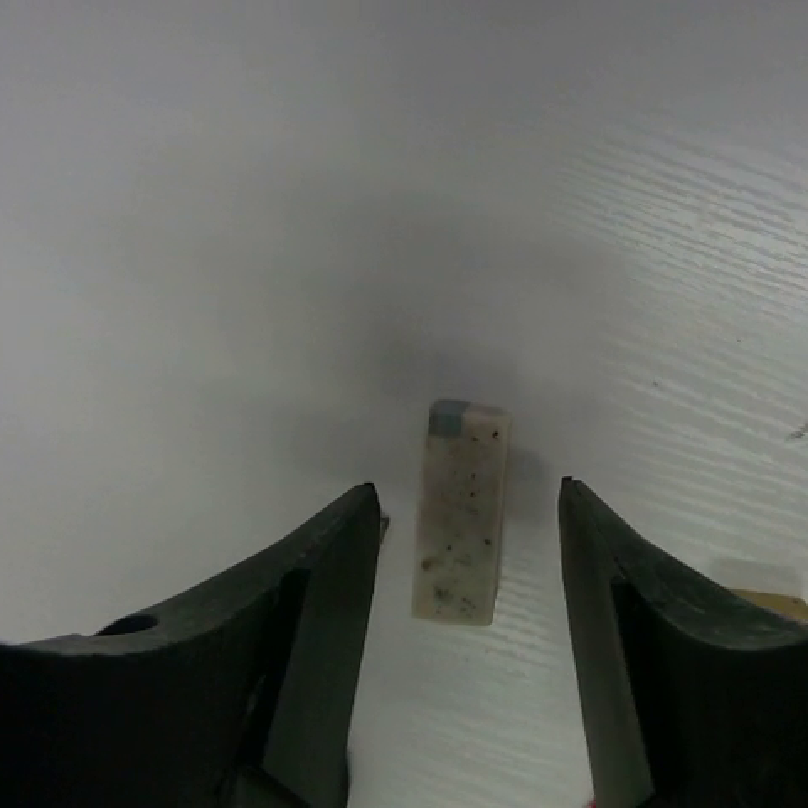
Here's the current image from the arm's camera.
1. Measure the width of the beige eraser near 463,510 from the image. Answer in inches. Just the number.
0.8
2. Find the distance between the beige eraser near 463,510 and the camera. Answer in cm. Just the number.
15.5
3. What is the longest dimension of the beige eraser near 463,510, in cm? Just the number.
5.4
